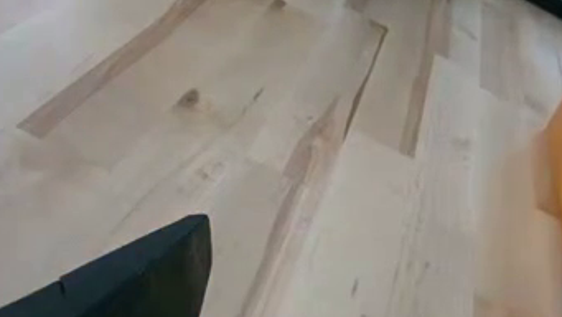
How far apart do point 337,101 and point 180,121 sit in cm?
10.5

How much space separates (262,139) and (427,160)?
10.7 cm

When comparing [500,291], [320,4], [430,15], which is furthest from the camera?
[430,15]

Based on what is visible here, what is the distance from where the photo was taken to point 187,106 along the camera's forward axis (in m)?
0.283

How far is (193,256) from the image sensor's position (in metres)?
0.100

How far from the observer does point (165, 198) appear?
0.237 meters

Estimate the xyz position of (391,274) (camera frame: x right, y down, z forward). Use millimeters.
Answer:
(52, 55, 248)

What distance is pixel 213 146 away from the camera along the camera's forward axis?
270 millimetres

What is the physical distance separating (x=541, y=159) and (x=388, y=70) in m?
0.130

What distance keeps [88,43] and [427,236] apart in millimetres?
205

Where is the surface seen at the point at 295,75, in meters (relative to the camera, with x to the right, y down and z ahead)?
(0.010, -0.053, 0.339)

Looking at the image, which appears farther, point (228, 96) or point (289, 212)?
point (228, 96)

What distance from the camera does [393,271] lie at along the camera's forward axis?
0.817 ft

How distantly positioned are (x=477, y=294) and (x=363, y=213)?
6.9 centimetres

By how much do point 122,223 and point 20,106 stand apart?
7.5cm

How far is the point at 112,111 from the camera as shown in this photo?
264 mm

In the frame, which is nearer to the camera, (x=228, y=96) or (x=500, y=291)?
(x=500, y=291)

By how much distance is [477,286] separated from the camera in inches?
10.25

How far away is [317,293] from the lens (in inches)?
8.94

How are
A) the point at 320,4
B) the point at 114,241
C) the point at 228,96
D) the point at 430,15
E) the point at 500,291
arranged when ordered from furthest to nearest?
the point at 430,15 > the point at 320,4 > the point at 228,96 > the point at 500,291 > the point at 114,241

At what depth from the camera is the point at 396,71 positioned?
0.386 meters

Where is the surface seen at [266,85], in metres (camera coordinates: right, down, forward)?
(-0.008, -0.044, 0.321)

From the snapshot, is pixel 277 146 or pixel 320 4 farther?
pixel 320 4
